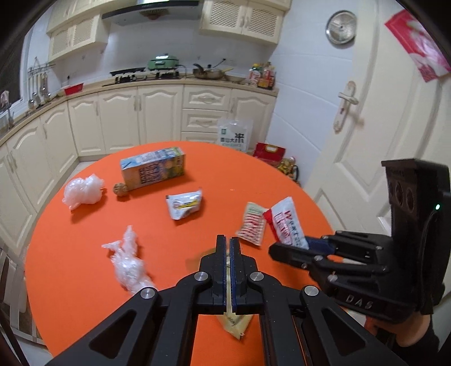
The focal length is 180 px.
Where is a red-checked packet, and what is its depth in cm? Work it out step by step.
Position in the image: (252, 224)
Opposite edges: (242, 219), (265, 227)
Size in pixels = sqrt((265 - 242)^2 + (227 - 219)^2) = 24 px
True size: about 3.9 cm
Depth = focal length * true size / size in pixels = 180 * 3.9 / 24 = 29.2 cm
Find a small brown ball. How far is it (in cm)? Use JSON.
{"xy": [120, 189], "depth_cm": 28.4}
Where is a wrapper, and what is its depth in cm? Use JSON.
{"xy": [285, 222], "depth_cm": 17.3}
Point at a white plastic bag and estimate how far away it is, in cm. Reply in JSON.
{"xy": [81, 191], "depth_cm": 23.8}
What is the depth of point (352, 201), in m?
0.55
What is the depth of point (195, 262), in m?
0.23
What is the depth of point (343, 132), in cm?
59.6
